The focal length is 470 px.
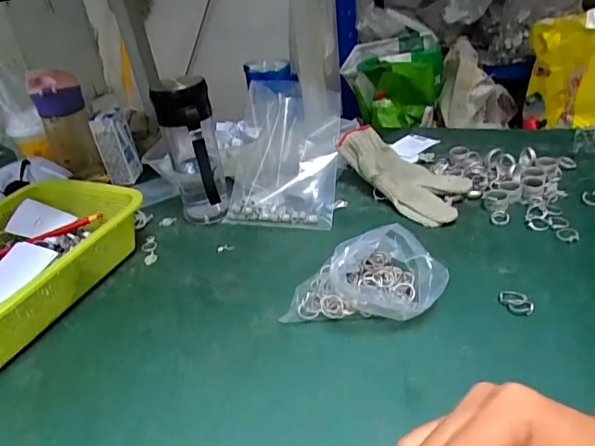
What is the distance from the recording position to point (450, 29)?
1509mm

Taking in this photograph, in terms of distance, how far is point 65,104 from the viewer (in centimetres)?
66.1

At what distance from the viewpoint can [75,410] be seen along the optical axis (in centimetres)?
40.7

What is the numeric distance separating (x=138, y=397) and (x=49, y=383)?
94mm

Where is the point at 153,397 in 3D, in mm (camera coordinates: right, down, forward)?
(-123, 149, 405)

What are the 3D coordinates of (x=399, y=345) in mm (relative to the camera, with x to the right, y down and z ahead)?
(89, 106, 410)

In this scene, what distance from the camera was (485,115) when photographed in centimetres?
157.9

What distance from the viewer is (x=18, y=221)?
58.2 cm

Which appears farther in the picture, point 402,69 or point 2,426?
point 402,69

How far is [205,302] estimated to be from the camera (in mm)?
498

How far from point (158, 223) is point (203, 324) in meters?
0.22

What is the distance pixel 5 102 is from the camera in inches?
28.14

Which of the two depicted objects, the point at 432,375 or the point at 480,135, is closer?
the point at 432,375

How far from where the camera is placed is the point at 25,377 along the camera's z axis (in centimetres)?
44.3

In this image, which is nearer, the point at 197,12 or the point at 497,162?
the point at 497,162

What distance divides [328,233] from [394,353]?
210 millimetres

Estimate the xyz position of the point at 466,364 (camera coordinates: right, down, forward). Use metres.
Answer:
(0.135, 0.113, 0.379)

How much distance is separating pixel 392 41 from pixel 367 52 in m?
0.12

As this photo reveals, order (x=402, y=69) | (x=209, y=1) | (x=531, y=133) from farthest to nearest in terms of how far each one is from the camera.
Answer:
(x=209, y=1) > (x=402, y=69) > (x=531, y=133)

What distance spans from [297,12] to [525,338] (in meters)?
0.51

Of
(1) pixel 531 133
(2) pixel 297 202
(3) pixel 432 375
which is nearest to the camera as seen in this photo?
(3) pixel 432 375

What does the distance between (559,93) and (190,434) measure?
145.5cm

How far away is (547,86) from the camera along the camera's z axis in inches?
55.52
